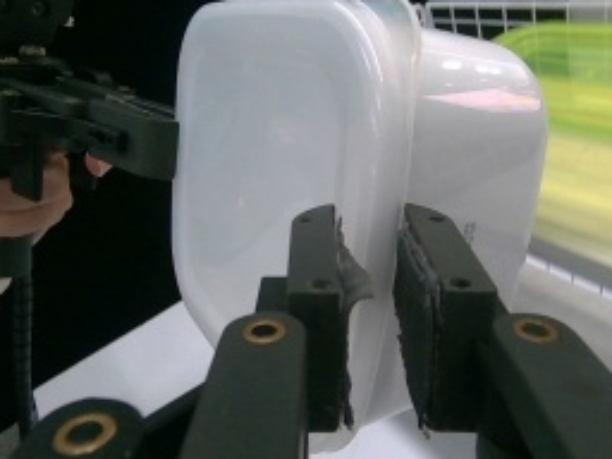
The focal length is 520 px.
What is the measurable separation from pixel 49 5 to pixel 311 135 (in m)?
0.173

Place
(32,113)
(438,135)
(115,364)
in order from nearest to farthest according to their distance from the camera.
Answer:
(438,135), (32,113), (115,364)

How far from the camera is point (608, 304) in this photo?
1.354ft

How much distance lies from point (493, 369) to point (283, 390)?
0.098 ft

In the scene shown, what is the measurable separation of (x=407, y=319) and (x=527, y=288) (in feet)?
1.330

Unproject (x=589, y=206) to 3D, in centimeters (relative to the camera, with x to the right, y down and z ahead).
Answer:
(13.3, -1.1, 23.9)

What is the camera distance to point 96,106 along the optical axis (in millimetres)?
200

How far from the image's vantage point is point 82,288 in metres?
1.228

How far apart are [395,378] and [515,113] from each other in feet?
0.262

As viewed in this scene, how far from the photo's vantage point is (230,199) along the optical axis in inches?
6.99

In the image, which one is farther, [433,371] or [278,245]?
[278,245]

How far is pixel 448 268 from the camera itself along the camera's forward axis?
79 mm

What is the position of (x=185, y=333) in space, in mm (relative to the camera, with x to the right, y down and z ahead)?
(-125, 108, 547)

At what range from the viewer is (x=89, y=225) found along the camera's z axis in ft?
3.870

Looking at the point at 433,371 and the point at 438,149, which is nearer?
the point at 433,371

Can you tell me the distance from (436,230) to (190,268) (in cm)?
12.6

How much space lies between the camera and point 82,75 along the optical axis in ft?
0.836

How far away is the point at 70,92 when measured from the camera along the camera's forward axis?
0.236 meters

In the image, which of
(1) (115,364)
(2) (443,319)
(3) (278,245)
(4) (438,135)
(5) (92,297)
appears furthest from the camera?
(5) (92,297)

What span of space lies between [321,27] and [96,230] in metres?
1.180

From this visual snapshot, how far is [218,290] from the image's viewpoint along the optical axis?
186 mm

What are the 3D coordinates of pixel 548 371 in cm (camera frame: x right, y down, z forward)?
(2.9, 1.7, 6.1)
